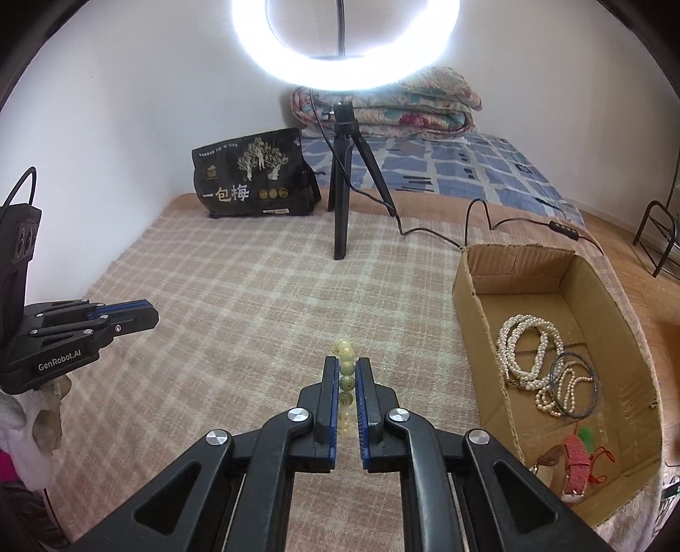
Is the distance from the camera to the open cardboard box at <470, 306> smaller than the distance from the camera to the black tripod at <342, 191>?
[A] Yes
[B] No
A
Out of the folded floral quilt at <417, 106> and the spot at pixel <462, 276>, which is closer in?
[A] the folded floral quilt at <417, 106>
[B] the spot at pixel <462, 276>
B
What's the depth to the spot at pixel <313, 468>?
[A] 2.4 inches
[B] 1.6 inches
A
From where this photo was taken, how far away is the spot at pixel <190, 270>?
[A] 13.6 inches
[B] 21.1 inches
A
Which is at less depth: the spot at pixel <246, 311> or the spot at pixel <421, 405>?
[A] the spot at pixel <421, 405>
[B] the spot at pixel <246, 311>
A
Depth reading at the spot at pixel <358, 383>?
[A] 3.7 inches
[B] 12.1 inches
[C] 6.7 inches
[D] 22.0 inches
A
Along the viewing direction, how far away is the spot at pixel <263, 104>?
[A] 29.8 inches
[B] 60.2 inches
A
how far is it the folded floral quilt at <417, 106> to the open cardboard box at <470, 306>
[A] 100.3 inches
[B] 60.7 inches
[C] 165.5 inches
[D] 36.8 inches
D
